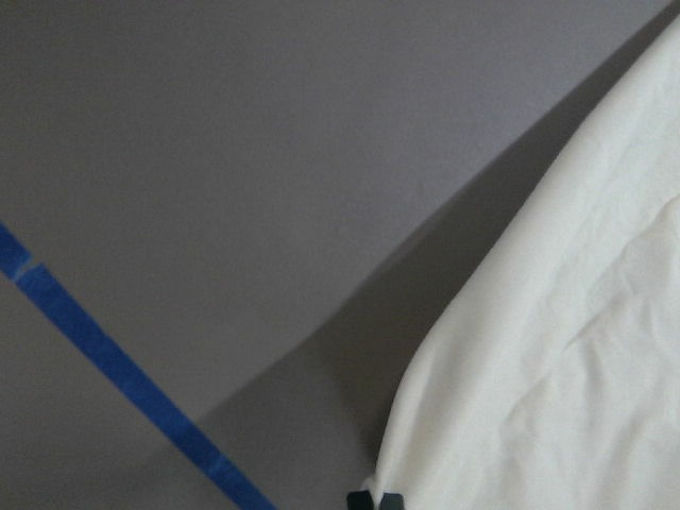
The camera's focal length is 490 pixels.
Please tell me whether the surface at x=101, y=215 or the surface at x=578, y=52 is farther from the camera. Answer: Probably the surface at x=578, y=52.
From where this photo was taken, how far away is the surface at x=459, y=101, in inches? Answer: I'd say 7.9 inches.
Is the surface at x=163, y=425 further away from the camera than the surface at x=585, y=61? Answer: no
Depth estimate for the surface at x=24, y=134, please. [inches] Answer: Close to 6.0 inches.
What's the camera depth reading for the surface at x=30, y=294, in inches? Answer: Depth: 6.4 inches.
